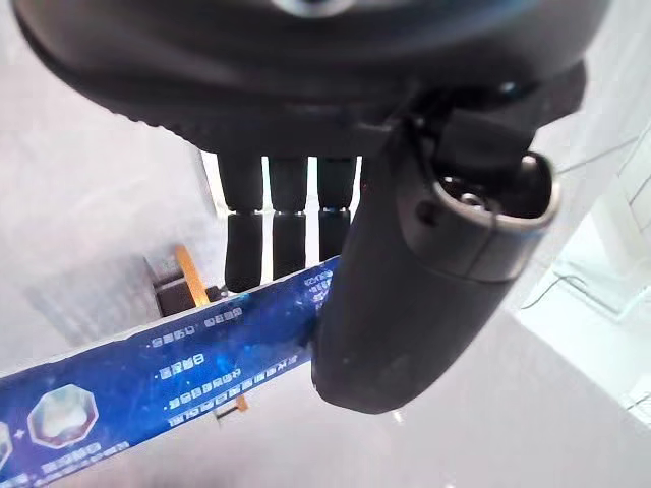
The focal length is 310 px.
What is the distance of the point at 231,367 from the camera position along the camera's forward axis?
0.10 metres

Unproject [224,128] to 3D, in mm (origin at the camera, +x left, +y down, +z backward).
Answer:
(20, -24, -58)

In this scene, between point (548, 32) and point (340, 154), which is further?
point (340, 154)

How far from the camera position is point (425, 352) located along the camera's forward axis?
0.213ft

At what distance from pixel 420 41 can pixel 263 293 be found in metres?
0.09

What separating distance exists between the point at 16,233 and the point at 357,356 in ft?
1.22

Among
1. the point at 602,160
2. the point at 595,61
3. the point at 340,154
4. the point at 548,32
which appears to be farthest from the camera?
the point at 602,160

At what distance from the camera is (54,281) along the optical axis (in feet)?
1.07

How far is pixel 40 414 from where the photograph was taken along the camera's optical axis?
7.6 centimetres

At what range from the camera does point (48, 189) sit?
0.28 m

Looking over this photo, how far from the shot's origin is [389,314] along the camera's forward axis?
63 mm

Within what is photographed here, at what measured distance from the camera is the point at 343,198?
5.03 inches

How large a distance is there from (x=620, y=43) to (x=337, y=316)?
0.91 meters

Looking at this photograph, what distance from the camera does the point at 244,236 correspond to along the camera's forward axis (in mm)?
136

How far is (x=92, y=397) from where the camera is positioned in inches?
3.18

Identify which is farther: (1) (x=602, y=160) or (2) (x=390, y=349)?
(1) (x=602, y=160)

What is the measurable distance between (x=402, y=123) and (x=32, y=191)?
0.36 m

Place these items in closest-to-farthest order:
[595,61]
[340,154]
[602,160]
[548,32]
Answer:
[548,32] < [340,154] < [595,61] < [602,160]

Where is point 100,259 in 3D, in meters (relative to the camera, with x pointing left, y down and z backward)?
(0.254, 0.008, -0.340)

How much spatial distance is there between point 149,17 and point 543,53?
5.3cm

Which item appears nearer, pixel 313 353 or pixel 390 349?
pixel 390 349

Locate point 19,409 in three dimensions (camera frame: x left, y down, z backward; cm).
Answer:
(7.7, 3.9, -7.4)
